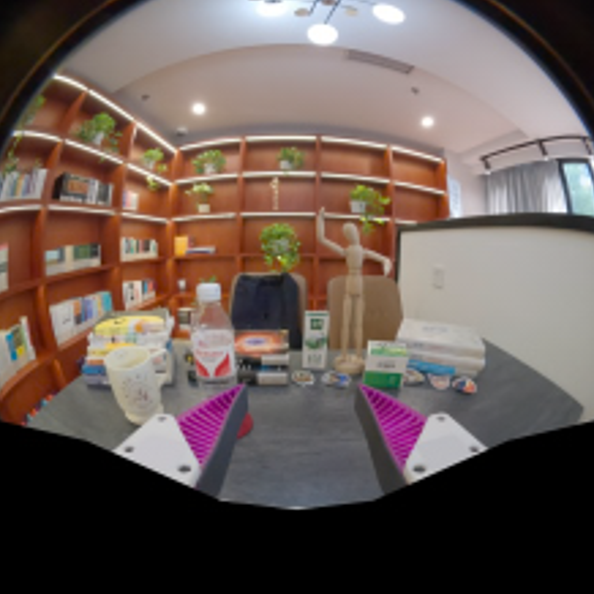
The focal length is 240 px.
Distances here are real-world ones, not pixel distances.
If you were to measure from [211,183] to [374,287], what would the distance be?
2.126 m

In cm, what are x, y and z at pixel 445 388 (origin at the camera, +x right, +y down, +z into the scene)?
(31.7, 19.6, 40.8)

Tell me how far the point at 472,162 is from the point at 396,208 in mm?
1287

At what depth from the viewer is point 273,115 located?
187.4 cm

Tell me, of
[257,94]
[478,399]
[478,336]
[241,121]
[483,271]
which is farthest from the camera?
[241,121]

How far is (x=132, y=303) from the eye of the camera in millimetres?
1825

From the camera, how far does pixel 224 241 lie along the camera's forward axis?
2458 millimetres

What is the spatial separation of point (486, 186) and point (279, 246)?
277.0 cm

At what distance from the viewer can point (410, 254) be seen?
123.4 cm

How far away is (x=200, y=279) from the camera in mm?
2541

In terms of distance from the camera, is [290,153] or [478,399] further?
[290,153]

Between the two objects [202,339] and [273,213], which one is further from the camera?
[273,213]

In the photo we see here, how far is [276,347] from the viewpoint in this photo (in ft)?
1.779

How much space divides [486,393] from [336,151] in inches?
103.96

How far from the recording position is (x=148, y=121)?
4.838ft

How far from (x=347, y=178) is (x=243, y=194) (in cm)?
110.6

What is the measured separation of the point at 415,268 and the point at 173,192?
2.451 m

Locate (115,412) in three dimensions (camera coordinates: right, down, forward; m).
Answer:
(-0.332, 0.214, 0.295)

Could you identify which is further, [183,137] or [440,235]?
[183,137]

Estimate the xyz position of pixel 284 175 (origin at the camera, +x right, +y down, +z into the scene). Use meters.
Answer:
(-0.127, -1.248, 2.233)

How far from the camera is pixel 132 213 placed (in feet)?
5.164

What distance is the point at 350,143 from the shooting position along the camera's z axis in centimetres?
212.5

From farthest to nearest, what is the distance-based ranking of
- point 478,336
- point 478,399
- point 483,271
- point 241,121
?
point 241,121
point 483,271
point 478,336
point 478,399
